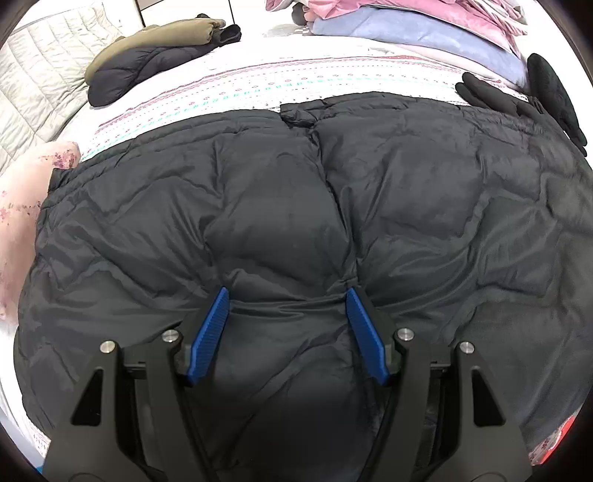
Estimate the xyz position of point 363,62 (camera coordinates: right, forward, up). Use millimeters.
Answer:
(149, 343, 346)

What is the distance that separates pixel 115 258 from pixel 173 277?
1.72 inches

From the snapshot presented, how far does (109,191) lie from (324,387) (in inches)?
7.17

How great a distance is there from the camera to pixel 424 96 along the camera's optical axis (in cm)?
27.7

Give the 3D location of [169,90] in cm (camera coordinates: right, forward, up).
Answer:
(-26.5, 38.4, 32.3)

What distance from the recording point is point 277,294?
4.25 inches

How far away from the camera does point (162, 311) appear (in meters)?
0.10

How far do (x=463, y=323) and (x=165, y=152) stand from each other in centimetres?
22.2

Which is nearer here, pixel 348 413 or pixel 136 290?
pixel 348 413

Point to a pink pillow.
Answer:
(22, 207)

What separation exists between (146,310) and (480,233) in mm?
205

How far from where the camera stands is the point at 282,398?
83 millimetres

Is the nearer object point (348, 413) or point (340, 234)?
point (348, 413)

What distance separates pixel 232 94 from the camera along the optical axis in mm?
312

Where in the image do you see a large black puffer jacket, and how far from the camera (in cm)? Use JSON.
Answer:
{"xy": [296, 222], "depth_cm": 11.5}

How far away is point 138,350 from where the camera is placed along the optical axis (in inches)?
2.45

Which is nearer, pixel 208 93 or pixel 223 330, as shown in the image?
pixel 223 330

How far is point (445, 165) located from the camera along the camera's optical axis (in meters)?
0.13

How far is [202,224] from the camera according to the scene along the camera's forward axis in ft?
0.39
